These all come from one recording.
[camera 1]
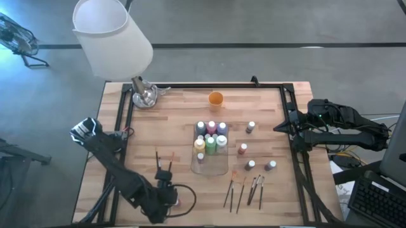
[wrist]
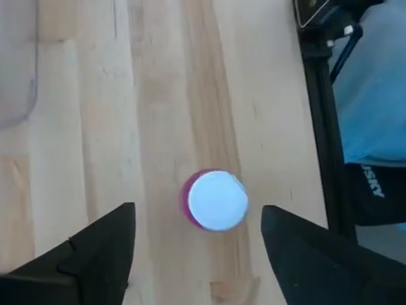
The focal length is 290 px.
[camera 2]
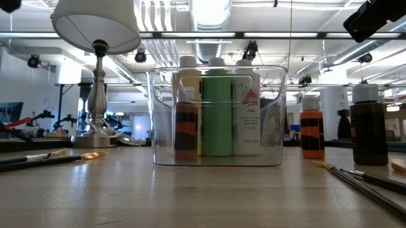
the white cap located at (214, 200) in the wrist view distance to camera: 0.13 meters
